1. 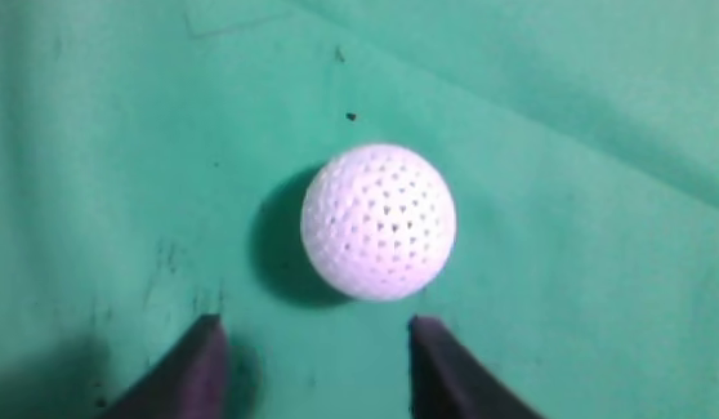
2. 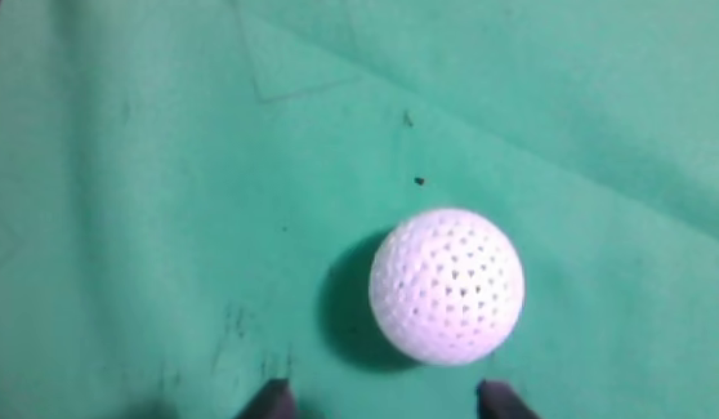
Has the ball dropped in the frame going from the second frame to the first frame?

No

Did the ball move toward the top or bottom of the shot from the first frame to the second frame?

Bottom

